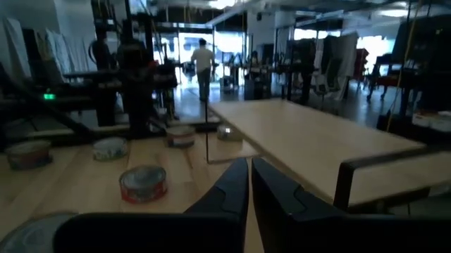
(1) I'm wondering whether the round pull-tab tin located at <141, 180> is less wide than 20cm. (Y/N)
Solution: Y.
